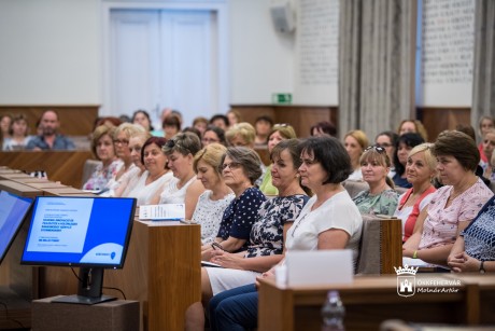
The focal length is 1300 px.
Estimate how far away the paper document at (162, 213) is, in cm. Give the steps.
Endpoints: (138, 211), (185, 211)
Physical size: about 22.0 cm
Size in pixels = 185 - 138 = 47 px
Distance from the camera = focal length * physical size / size in pixels = 1300 * 22.0 / 47 = 608.5 cm
